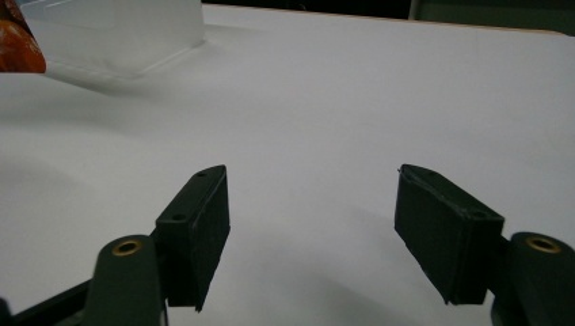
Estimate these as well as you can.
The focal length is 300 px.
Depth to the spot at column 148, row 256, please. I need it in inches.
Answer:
Maybe 2.4 inches.
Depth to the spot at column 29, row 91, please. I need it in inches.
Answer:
Maybe 12.1 inches.
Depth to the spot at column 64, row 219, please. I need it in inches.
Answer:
Maybe 6.7 inches.
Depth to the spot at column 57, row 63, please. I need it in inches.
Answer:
Maybe 14.3 inches.
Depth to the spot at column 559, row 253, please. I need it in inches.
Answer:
Maybe 2.4 inches.
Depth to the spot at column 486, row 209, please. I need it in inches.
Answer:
Maybe 2.7 inches.
